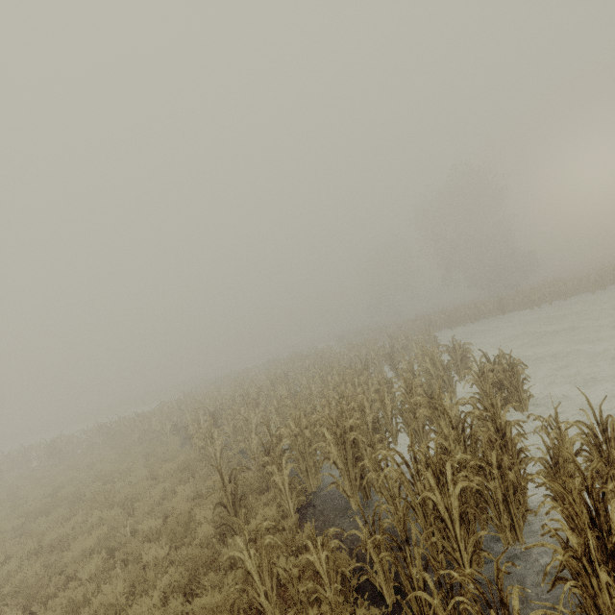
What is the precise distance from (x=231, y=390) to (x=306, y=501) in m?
14.9

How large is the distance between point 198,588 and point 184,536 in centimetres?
165

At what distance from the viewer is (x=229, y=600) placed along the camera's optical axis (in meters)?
4.39

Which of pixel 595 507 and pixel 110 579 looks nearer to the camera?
pixel 595 507

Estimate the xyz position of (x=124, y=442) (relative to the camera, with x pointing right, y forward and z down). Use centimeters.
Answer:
(-1105, 1856, 815)

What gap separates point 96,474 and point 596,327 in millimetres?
24606

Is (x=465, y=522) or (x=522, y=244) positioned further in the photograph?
(x=522, y=244)

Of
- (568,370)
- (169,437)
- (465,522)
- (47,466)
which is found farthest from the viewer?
(47,466)

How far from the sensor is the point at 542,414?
8328 mm

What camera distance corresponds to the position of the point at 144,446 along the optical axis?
1602 cm

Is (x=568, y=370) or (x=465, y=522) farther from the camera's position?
(x=568, y=370)

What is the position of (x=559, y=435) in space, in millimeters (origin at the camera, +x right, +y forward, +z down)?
(4172, 5086, 2122)

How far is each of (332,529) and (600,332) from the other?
1683 cm

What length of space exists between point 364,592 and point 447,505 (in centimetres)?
178

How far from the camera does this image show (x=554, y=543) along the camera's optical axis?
4.39 m

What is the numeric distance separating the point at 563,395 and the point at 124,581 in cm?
1171

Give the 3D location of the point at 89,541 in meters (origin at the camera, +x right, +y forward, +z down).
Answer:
(-5.13, 7.24, 5.51)

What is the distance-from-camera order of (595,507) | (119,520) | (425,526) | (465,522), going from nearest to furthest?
(595,507)
(465,522)
(425,526)
(119,520)

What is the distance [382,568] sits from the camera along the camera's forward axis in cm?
418

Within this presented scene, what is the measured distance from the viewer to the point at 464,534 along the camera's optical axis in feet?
13.8
